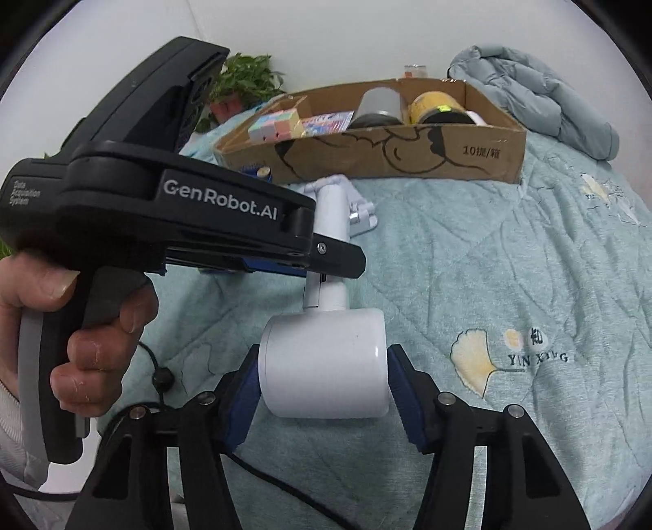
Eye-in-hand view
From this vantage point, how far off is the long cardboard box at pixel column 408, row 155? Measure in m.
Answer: 0.267 metres.
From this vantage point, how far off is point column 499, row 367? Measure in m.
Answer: 0.127 metres.
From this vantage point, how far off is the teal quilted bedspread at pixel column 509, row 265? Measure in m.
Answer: 0.169 metres.
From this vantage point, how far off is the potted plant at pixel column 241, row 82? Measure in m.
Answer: 0.652 metres.
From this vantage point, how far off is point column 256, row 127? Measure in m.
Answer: 0.290 metres.
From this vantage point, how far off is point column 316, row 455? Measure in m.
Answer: 0.127 metres.
